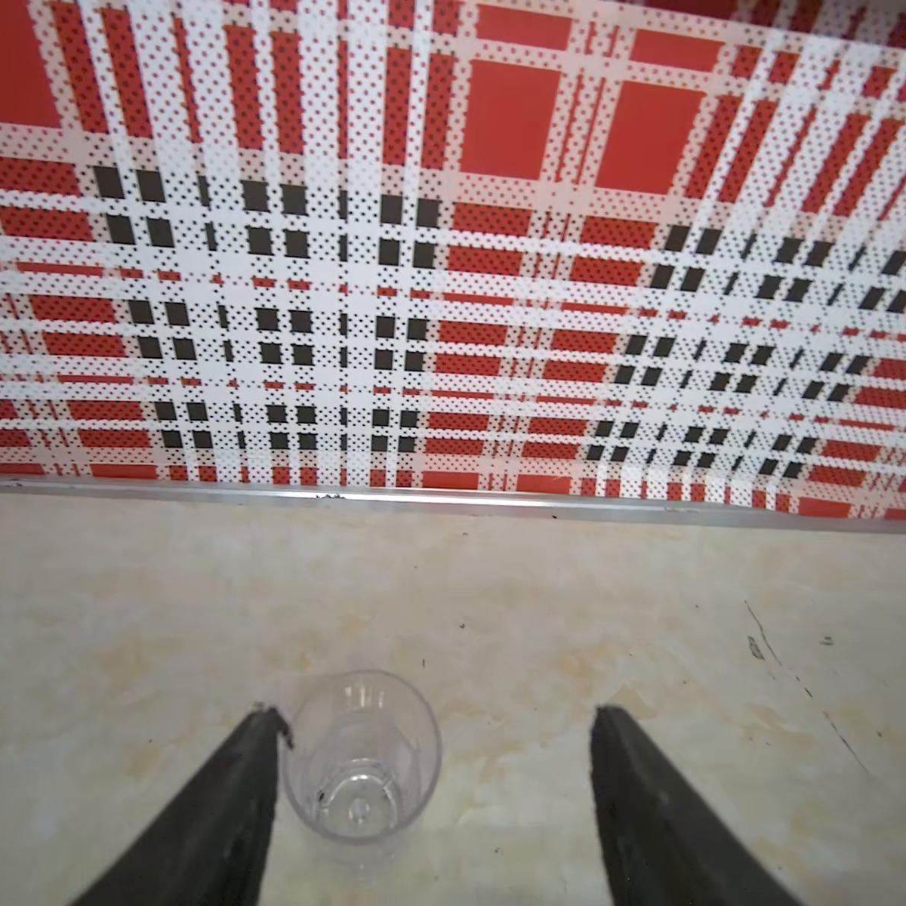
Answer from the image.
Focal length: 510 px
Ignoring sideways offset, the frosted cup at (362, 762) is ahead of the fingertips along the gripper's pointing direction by 15.3 cm.
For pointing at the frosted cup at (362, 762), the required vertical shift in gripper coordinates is down.
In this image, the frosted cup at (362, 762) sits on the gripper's left.
